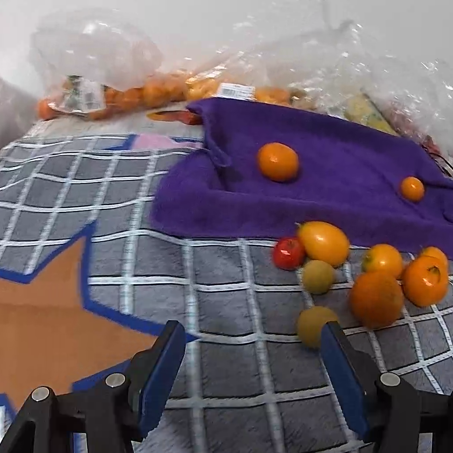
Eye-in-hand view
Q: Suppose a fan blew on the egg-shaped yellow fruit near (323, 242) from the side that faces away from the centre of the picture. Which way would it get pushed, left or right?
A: left
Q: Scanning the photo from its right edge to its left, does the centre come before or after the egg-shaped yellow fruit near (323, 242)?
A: after
